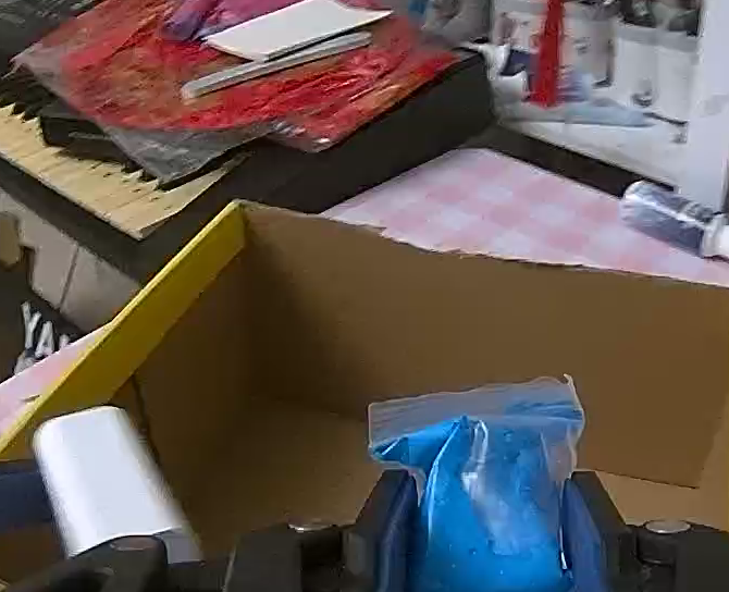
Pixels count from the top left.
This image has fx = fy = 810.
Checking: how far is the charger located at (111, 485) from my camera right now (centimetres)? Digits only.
18.2

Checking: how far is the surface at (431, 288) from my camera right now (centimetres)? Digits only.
36.1

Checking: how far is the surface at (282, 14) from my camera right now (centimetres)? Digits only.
76.9

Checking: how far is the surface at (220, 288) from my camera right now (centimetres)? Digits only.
37.3

